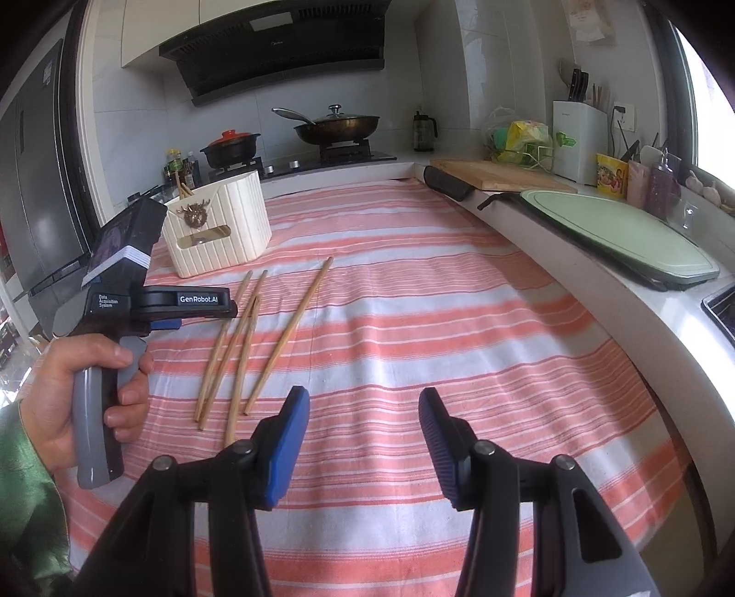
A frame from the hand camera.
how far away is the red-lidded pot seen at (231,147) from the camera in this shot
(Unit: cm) 82.3 cm
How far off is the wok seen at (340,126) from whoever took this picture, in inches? 31.2 in
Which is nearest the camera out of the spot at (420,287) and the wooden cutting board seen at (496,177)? the spot at (420,287)
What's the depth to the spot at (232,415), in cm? 17.8 cm
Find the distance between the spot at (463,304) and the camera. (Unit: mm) 258 mm
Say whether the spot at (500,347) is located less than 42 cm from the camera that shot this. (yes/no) yes
